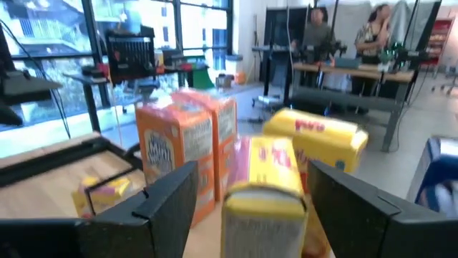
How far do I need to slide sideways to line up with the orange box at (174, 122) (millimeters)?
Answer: 62 millimeters left.
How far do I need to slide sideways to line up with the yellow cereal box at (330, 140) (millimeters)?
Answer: 58 millimeters right.
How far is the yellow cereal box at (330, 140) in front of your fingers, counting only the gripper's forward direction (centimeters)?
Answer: ~5.6 centimeters.
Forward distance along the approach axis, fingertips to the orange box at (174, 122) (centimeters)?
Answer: ~9.5 centimeters.
